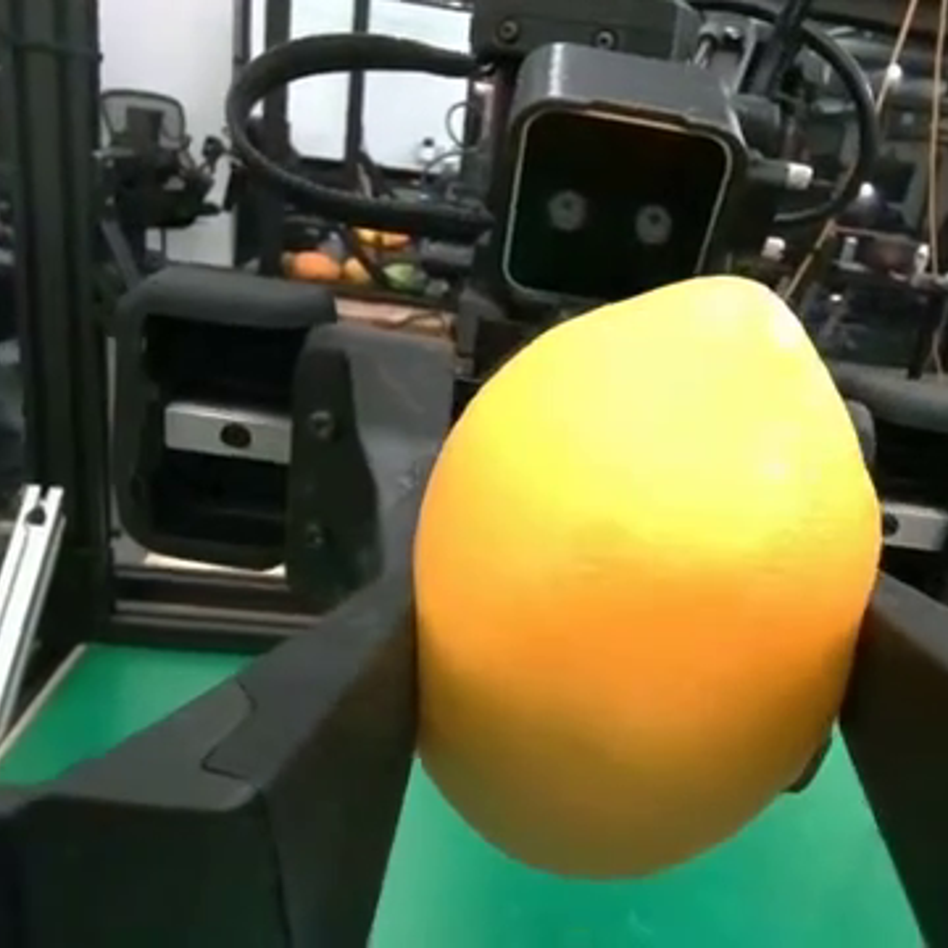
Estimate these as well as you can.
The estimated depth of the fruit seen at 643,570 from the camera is 8 cm.
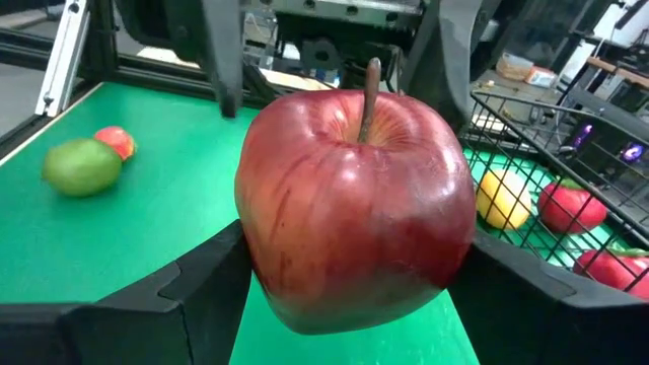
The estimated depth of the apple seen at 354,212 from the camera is 7 cm.
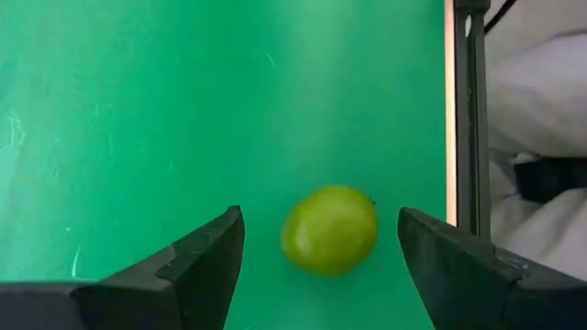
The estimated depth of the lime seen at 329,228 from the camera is 14 cm.
